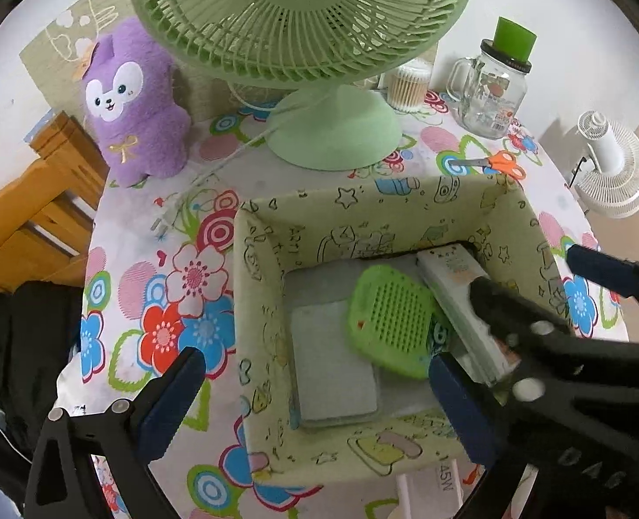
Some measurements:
From the lens, the purple plush toy at (134, 102) is about 20.5cm away.
Between the point at (491, 293) and the point at (497, 205), the lens is nearest to the point at (491, 293).
Comparing how far the point at (359, 199) and the point at (232, 140) are from the camera, the nearer is the point at (359, 199).
The z-distance from the camera to the point at (358, 257) is 22.9cm.
